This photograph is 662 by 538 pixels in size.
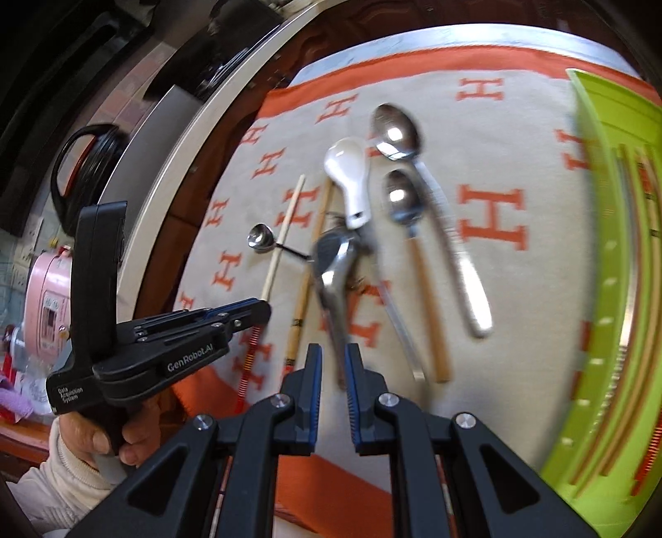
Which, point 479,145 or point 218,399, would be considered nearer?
point 479,145

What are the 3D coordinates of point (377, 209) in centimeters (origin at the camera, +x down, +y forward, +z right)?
(-5.6, 17.9, 3.4)

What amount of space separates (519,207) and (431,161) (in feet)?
0.246

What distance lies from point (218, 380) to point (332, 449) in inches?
5.55

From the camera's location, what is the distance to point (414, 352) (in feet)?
0.447

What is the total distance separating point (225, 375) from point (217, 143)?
404 millimetres

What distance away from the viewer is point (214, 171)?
40.0 cm

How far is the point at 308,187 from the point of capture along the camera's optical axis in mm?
230

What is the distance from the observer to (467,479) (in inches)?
1.77

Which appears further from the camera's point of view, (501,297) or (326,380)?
(326,380)

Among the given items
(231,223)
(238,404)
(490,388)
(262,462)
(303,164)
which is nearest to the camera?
(262,462)

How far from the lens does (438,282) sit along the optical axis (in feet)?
0.459

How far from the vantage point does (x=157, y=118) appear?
0.998ft

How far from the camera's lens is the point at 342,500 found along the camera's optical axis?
0.410 feet

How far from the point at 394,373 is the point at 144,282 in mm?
408

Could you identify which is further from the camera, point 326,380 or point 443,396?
point 326,380

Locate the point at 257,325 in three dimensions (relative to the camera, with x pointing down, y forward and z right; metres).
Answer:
(0.035, 0.214, -0.066)

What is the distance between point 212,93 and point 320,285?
0.539m

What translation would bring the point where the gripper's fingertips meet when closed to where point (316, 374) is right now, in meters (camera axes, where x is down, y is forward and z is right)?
(0.000, -0.031, -0.007)

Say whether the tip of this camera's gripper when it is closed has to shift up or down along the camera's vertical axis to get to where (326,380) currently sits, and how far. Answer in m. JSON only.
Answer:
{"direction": "down", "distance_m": 0.028}

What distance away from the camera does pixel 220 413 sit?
0.692 feet

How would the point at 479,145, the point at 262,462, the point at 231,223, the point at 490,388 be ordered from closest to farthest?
the point at 262,462 → the point at 490,388 → the point at 479,145 → the point at 231,223

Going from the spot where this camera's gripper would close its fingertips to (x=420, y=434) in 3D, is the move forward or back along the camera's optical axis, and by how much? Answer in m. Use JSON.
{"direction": "back", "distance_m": 0.068}

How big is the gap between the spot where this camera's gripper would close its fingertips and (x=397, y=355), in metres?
0.040

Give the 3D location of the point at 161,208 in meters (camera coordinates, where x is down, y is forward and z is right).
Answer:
(-0.124, 0.328, -0.275)

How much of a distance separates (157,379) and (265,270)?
147 millimetres

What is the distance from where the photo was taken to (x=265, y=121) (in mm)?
346
